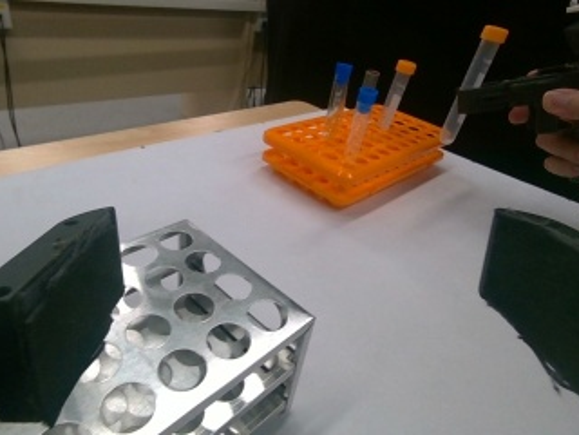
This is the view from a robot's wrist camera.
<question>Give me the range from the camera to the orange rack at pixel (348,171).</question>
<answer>About 388 mm</answer>
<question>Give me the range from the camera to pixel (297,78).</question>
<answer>About 1556 mm</answer>
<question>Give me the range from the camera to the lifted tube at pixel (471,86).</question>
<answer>About 397 mm</answer>
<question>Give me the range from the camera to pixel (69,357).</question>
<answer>About 68 mm</answer>
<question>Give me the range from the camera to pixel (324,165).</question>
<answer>About 398 mm</answer>
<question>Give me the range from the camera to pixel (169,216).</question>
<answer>About 358 mm</answer>
